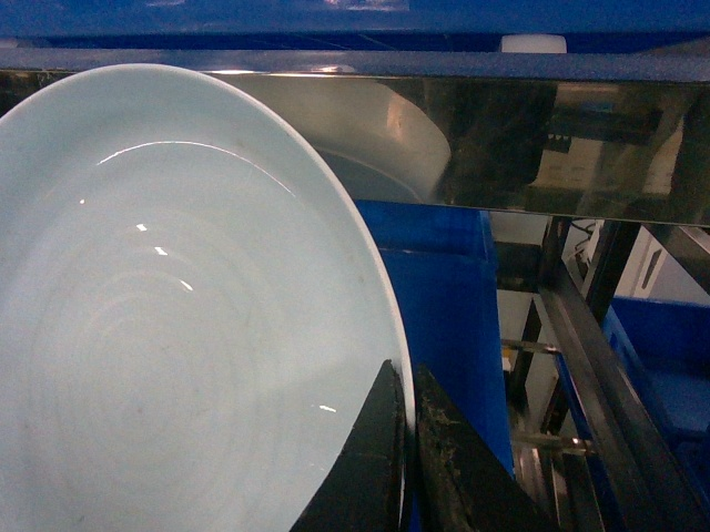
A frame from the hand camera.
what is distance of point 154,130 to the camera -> 12.7 cm.
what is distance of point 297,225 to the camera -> 11.3 cm.
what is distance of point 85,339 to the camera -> 13.7 cm.
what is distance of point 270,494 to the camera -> 11.1 cm.
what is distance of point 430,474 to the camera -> 7.6 cm.
